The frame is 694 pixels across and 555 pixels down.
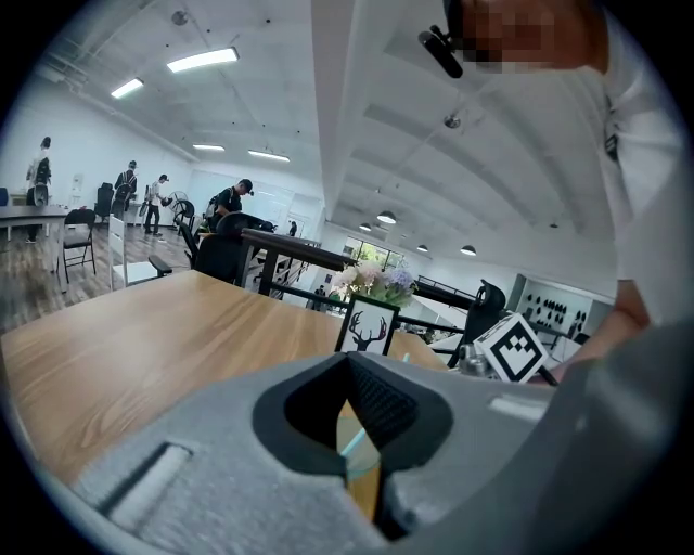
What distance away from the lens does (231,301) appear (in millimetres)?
534

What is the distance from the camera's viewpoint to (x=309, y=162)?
4384 millimetres

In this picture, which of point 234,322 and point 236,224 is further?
point 236,224

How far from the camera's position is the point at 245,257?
77.0 centimetres

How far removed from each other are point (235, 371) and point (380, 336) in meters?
0.38

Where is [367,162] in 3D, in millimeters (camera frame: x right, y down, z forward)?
(592, -3205, 4086)

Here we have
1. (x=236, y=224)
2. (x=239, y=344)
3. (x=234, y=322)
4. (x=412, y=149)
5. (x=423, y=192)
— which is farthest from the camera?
(x=423, y=192)

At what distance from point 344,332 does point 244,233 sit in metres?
0.67

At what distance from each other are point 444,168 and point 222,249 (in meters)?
4.67

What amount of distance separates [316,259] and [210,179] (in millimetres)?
6489

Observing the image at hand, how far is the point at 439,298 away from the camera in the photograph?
0.91m

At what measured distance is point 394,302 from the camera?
0.47 meters

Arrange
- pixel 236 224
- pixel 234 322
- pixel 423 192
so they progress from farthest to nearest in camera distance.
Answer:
1. pixel 423 192
2. pixel 236 224
3. pixel 234 322

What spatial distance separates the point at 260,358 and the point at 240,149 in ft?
21.16

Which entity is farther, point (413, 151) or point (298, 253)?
point (413, 151)

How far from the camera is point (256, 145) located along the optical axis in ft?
13.14

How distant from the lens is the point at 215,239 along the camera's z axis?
2.322 feet

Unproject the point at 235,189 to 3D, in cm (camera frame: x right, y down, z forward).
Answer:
(-159.6, -124.2, 194.5)

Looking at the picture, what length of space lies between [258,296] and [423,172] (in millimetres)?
4867

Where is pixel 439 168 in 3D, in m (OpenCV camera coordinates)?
(2.327, -2.650, 3.324)

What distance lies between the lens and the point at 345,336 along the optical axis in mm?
439

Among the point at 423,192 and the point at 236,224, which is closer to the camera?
the point at 236,224

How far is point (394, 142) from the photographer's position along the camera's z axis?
9.899 ft
